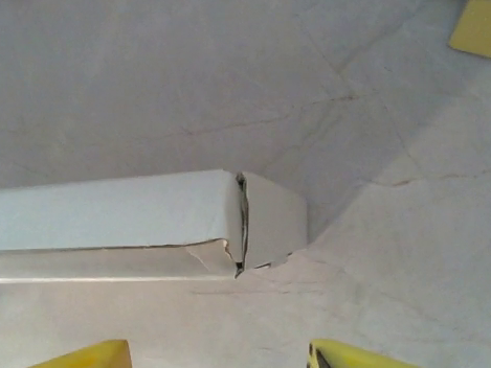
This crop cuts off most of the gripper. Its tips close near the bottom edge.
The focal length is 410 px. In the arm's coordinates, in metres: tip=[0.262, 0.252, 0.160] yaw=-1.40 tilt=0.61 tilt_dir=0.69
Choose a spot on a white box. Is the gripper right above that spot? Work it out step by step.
White box: pixel (59, 215)
Spot straight below the gripper: (302, 282)
Offset right in the picture ≈ -0.051 m
Offset up in the picture ≈ 0.034 m
Picture right, in the arm's axes = (cos(yaw), sin(yaw)) = (cos(-1.40), sin(-1.40)) = (0.170, -0.985)
Picture up, in the arm's axes = (-sin(yaw), cos(yaw)) = (0.985, 0.170)
Move = offset right · picture right + offset up · picture up = -0.051 · (0.170, -0.985) + 0.034 · (0.985, 0.170) = (0.025, 0.056) m
Goal = tip + move = (0.262, 0.252) + (0.025, 0.056) = (0.287, 0.308) m
Distance to move = √(0.025² + 0.056²) = 0.061 m
Lined up (within 0.02 m)? 0.061 ≥ 0.02, so no
